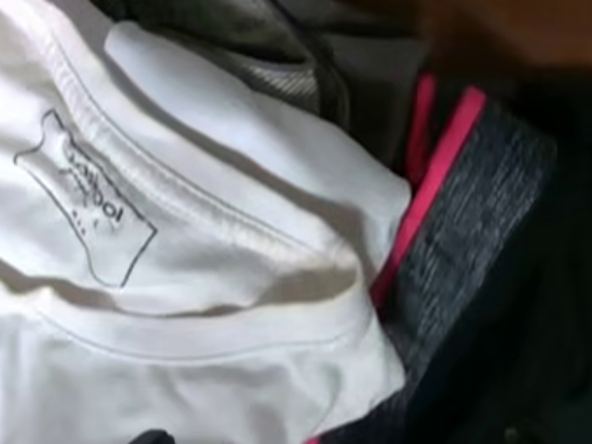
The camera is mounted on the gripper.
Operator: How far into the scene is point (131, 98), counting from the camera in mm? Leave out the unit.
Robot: 188
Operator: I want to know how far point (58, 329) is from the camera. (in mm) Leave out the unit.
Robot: 223
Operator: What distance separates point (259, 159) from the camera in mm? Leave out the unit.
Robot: 192
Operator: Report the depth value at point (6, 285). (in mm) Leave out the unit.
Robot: 217
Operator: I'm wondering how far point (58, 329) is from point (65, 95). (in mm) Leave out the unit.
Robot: 89
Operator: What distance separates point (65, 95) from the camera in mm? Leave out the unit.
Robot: 194
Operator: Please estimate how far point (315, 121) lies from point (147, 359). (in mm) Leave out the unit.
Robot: 108
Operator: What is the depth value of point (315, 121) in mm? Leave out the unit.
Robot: 200
